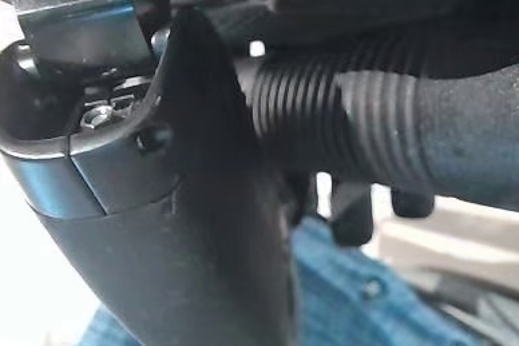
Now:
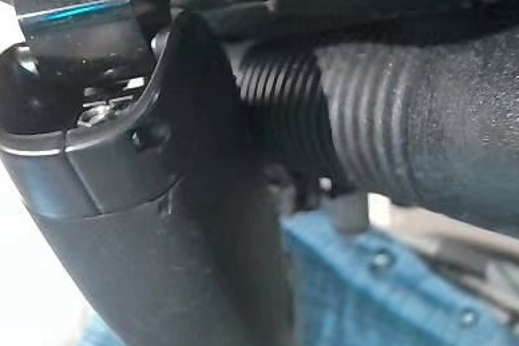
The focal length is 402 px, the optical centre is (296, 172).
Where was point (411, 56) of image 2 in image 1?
moved
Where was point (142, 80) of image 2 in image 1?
moved
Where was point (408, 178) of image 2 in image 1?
moved
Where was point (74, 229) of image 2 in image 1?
on the gripper
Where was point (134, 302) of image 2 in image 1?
moved
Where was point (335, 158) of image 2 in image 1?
moved
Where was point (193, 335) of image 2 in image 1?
moved
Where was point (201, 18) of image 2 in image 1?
on the gripper
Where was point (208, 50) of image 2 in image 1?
on the gripper
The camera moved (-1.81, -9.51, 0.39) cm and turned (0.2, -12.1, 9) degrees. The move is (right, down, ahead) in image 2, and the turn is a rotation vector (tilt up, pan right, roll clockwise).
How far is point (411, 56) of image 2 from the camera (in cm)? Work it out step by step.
In image 1: it moved, so can't triangulate
Depth by eye ≈ 6.3 cm
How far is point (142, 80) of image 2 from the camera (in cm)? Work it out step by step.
In image 1: it moved, so can't triangulate
Depth by eye ≈ 6.2 cm
